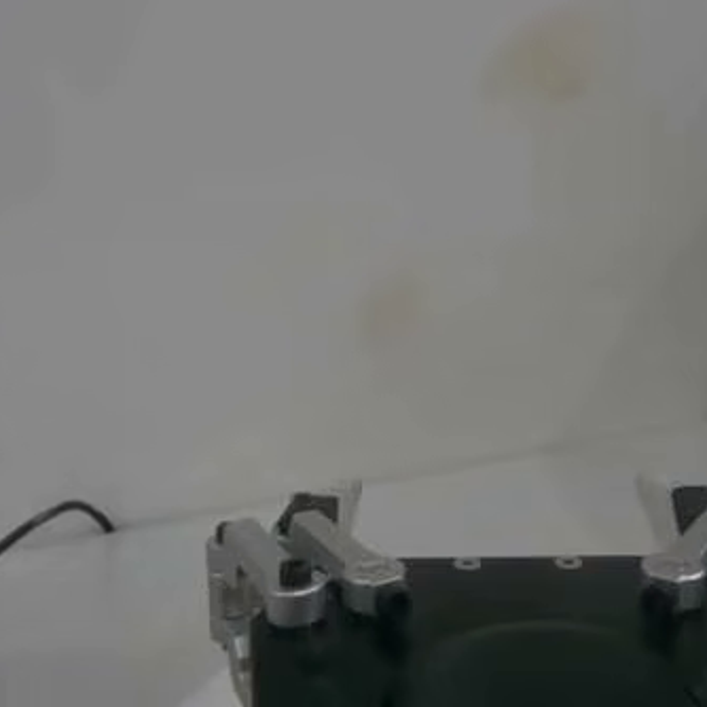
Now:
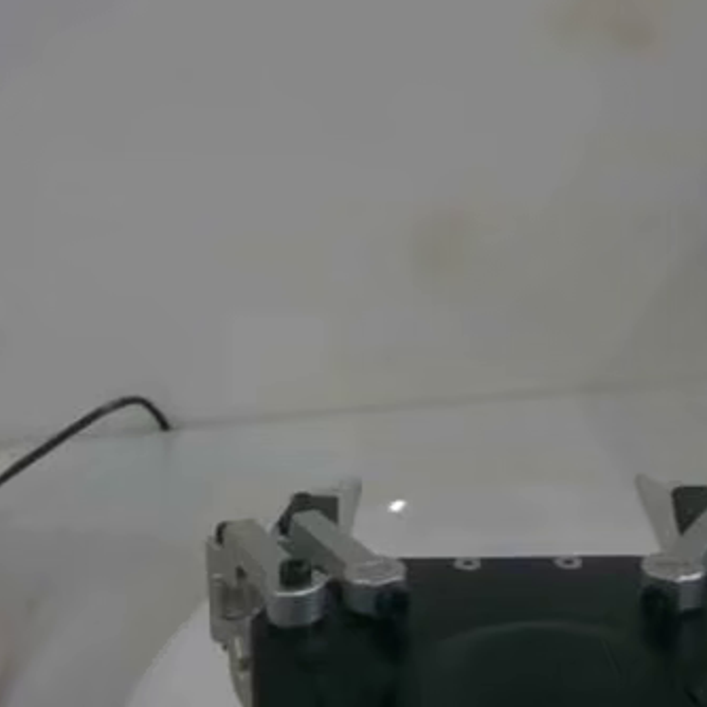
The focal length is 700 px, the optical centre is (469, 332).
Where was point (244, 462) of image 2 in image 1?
[193, 561]
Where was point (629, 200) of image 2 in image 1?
[577, 252]
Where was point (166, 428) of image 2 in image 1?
[108, 530]
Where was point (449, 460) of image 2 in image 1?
[411, 540]
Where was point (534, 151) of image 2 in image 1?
[476, 211]
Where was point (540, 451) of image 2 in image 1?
[506, 523]
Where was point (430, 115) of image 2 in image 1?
[367, 182]
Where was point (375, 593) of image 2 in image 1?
on the gripper
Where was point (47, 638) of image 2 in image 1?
out of view
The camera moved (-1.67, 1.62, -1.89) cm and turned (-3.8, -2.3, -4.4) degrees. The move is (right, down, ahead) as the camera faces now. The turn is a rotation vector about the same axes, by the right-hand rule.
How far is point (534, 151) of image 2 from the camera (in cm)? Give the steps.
In image 1: (476, 211)
Lens distortion: small
Without the rotation = (476, 211) rotated by (3.8, 2.3, 4.4) degrees = (516, 164)
Parallax in x = 516 - 534 = -18 px
Pixels from centre = 516 - 469 = 47 px
Depth = (focal length × move right - pixels from centre × move ahead) / parallax = (700 × (-1.67) - 47 × (-1.89)) / (-18) = (-1169 - (-88.83)) / (-18) = -1080.17 / (-18) = 60.0 cm
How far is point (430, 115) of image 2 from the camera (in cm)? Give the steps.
In image 1: (367, 182)
Lens distortion: small
Without the rotation = (367, 182) rotated by (3.8, 2.3, 4.4) degrees = (408, 127)
Parallax in x = 408 - 430 = -22 px
Pixels from centre = 408 - 469 = -61 px
Depth = (focal length × move right - pixels from centre × move ahead) / parallax = (700 × (-1.67) - (-61) × (-1.89)) / (-22) = (-1169 - 115.29) / (-22) = -1284.29 / (-22) = 58.4 cm
